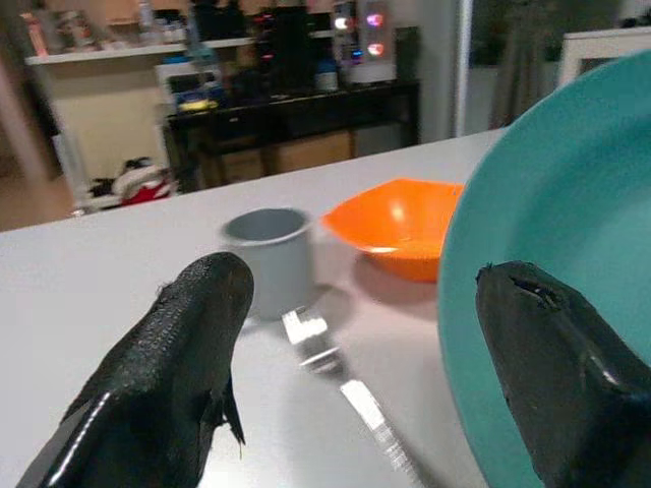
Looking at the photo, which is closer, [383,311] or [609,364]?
[609,364]

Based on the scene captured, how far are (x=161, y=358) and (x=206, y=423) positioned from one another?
17mm

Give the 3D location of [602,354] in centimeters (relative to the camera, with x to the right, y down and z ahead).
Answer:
(4.2, 1.7, 6.4)

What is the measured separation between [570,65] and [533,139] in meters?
1.333

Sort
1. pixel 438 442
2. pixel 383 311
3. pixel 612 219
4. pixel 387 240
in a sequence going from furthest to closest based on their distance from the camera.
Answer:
pixel 387 240
pixel 383 311
pixel 438 442
pixel 612 219

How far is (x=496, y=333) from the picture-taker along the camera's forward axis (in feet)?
0.300

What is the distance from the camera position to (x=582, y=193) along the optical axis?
0.158 m

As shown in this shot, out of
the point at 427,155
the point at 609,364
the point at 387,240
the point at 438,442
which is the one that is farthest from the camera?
the point at 427,155

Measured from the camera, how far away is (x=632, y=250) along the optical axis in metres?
0.153

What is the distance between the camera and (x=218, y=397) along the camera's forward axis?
0.253 ft

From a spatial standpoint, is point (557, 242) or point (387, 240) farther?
point (387, 240)

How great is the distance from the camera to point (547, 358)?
7.2cm

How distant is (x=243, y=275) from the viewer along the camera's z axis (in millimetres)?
97

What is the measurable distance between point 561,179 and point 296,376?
0.697ft

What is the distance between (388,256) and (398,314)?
0.167 feet

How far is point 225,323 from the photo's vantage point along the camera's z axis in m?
0.082

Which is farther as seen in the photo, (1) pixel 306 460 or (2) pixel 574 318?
(1) pixel 306 460

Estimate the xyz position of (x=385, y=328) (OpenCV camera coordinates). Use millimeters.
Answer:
(45, 67, 329)

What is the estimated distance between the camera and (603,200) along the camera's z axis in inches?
6.18

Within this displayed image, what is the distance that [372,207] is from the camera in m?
0.470

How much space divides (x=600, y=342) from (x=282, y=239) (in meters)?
0.269

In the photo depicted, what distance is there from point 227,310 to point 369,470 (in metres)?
0.184

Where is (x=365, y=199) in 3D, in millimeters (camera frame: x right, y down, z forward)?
(42, -51, 468)
